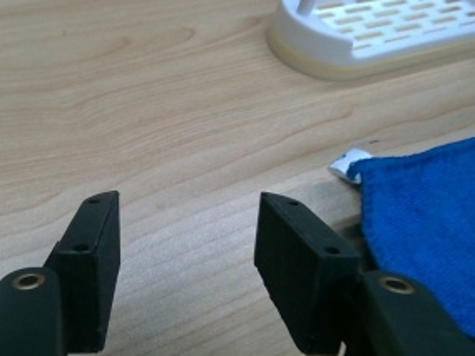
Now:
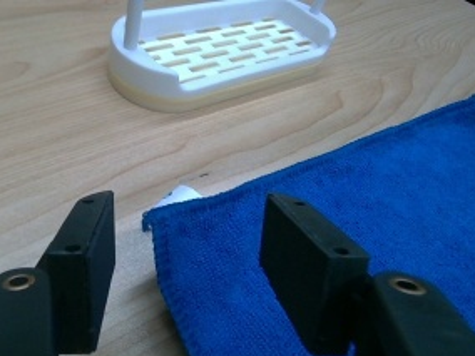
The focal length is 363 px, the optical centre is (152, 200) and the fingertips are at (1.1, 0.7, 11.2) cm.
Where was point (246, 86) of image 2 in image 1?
[413, 56]
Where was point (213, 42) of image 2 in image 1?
[374, 12]
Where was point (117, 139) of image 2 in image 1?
[286, 102]
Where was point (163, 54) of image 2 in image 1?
[327, 22]
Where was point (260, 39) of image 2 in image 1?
[424, 9]
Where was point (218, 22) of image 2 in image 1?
out of view
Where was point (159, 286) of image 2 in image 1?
[364, 232]
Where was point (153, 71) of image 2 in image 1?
[328, 36]
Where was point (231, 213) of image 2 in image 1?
[420, 175]
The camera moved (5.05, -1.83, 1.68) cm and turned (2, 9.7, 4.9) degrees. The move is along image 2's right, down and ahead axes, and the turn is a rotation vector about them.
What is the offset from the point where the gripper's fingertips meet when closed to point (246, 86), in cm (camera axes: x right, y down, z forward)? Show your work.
In image 1: (413, 56)
Lens distortion: small
Without the rotation = (413, 56) rotated by (-2, -9.7, -4.9) degrees = (316, 66)
Parallax in x = 316 − 246 = 70 px
Pixels from centre = 316 − 152 = 164 px
Depth = (focal length × move right − pixels from centre × move ahead) ÷ parallax = (363 × 5.05 − 164 × 1.68) ÷ 70 = (1833.15 − 275.52) ÷ 70 = 1557.63 ÷ 70 = 22.3 cm
Right of the camera = (x − centre x) × depth ÷ focal length = (246 − 152) × 22.3 ÷ 363 = 5.8 cm
Down from the camera = (y − centre y) × depth ÷ focal length = (86 − 200) × 22.3 ÷ 363 = -7.0 cm
From the fingertips = (right, down, depth) − fingertips = (5.8, -7.0, 22.3) − (1.1, 0.7, 11.2) = (4.7, -7.7, 11.1) cm
Would the fingertips close on that exact spot? no
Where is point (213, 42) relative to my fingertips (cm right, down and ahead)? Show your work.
In image 1: (374, 12)
Lens distortion: small
Without the rotation = (374, 12) rotated by (-2, -9.7, -4.9) degrees = (280, 28)
Parallax in x = 280 − 213 = 67 px
Pixels from centre = 280 − 152 = 128 px
Depth = (focal length × move right − pixels from centre × move ahead) ÷ parallax = (363 × 5.05 − 128 × 1.68) ÷ 67 = (1833.15 − 215.04) ÷ 67 = 1618.11 ÷ 67 = 24.2 cm
Right of the camera = (x − centre x) × depth ÷ focal length = (213 − 152) × 24.2 ÷ 363 = 4.1 cm
Down from the camera = (y − centre y) × depth ÷ focal length = (42 − 200) × 24.2 ÷ 363 = -10.5 cm
From the fingertips = (right, down, depth) − fingertips = (4.1, -10.5, 24.2) − (1.1, 0.7, 11.2) = (3.0, -11.2, 13.0) cm
Would the fingertips close on that exact spot? no
